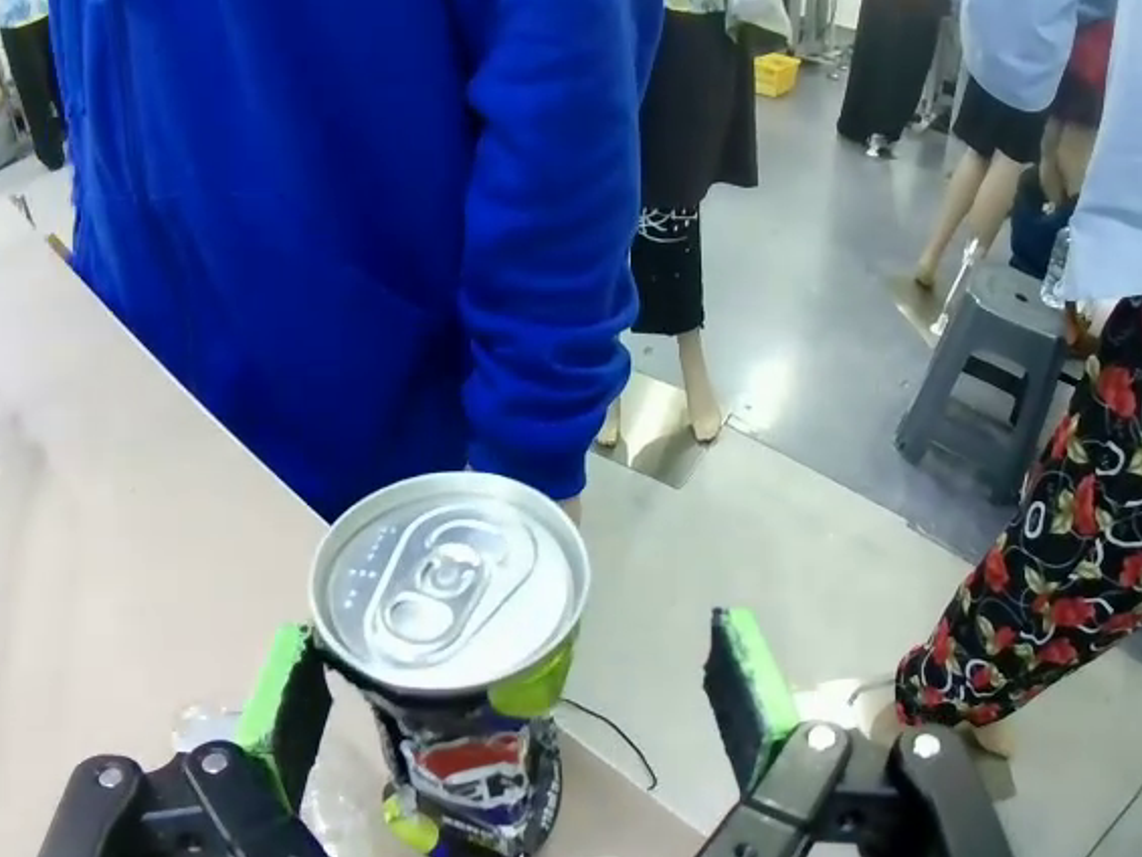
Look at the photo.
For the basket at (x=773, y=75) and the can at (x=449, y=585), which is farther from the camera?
the basket
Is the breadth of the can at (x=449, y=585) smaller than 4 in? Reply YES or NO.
YES
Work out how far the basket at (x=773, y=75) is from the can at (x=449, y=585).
4.030 m
